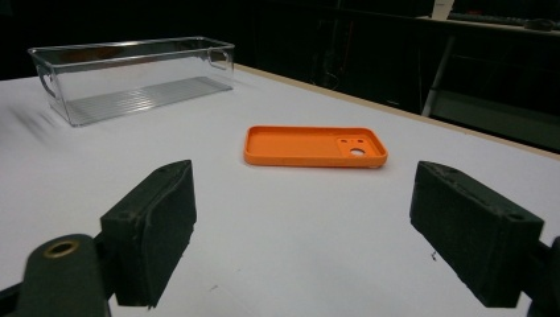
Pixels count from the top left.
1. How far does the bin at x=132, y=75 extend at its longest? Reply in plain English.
Estimated 25.9 cm.
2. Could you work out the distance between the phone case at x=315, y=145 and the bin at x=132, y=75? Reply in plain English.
It comes to 24.5 cm.
